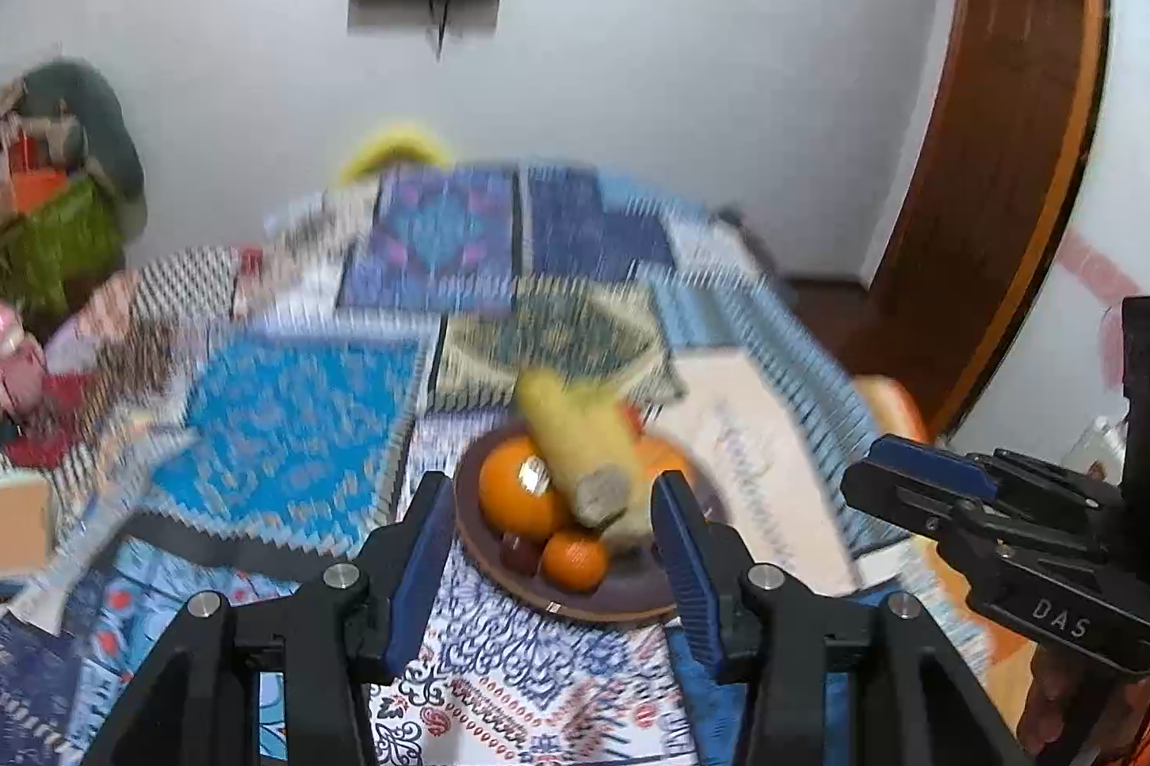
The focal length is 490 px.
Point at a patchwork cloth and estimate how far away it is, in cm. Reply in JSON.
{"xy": [578, 329], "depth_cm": 51.4}
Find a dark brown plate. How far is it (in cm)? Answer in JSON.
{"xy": [636, 593], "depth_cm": 26.8}
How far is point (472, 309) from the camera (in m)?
0.527
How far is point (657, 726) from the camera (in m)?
0.201
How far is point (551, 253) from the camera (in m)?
0.591
